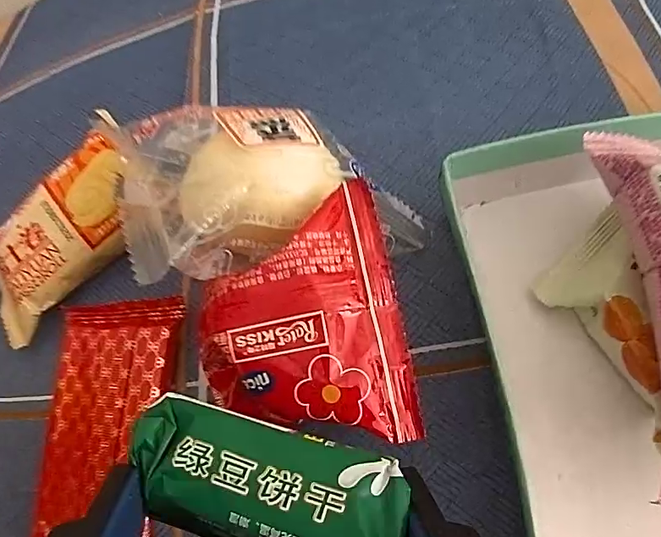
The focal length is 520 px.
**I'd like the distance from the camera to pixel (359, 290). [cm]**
14.0 centimetres

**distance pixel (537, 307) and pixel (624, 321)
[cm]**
3.3 centimetres

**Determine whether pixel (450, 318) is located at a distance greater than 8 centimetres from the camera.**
yes

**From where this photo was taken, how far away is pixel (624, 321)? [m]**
0.140 metres

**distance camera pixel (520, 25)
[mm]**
226 millimetres

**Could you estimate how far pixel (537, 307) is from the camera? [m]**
0.167 metres

